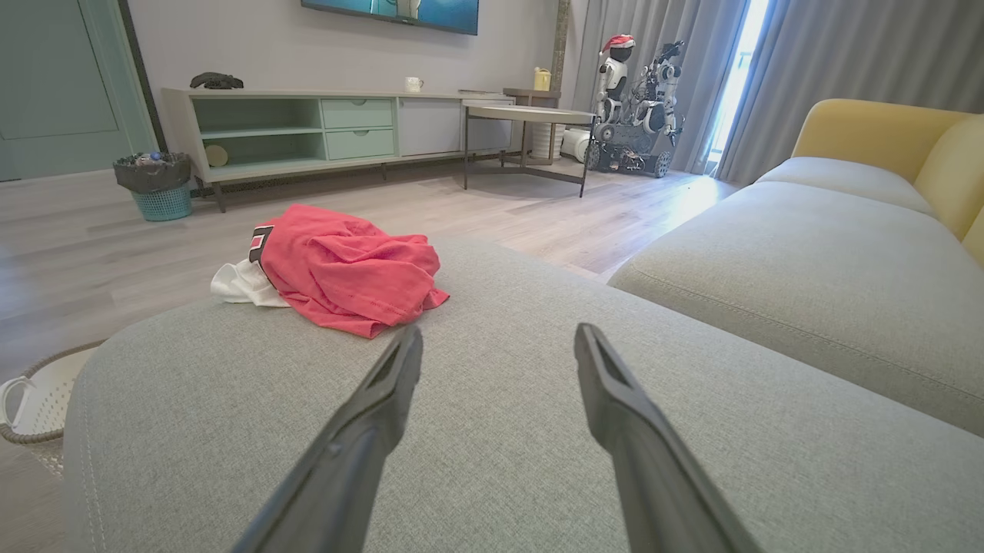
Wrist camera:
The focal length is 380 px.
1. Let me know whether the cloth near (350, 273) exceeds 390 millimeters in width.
No.
